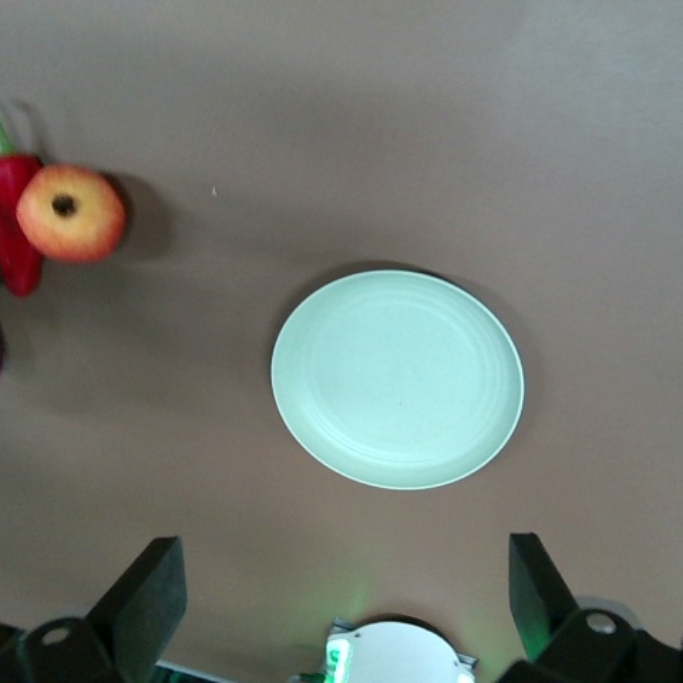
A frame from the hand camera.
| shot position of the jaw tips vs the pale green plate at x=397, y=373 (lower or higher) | lower |
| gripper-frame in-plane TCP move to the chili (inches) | 11.4 left / 6.6 up |
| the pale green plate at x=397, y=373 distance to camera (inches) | 19.8 |
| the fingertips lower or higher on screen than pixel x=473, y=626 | higher |
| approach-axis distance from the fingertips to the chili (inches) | 11.8 |
